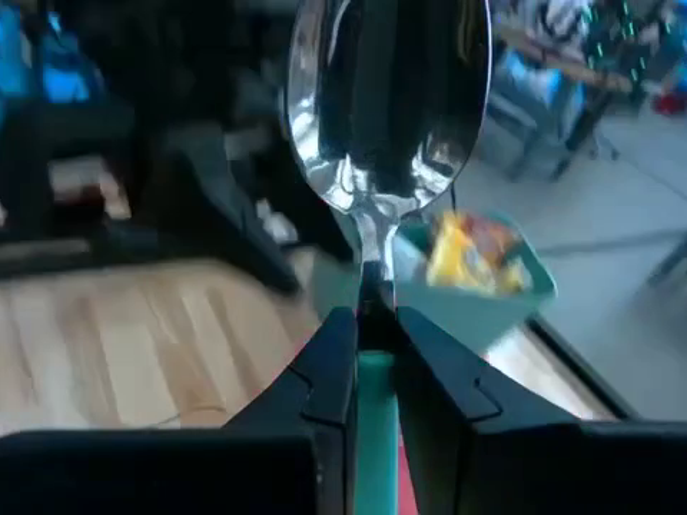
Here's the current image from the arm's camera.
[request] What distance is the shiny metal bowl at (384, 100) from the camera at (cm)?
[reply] 9.8 cm
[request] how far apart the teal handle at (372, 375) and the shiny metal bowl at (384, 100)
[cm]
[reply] 5.7 cm
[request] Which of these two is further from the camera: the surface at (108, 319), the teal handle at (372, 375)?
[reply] the surface at (108, 319)
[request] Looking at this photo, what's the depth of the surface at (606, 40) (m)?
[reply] 3.360 m
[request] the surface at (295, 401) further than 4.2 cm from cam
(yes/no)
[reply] yes
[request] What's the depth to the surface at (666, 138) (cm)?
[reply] 444.0 cm
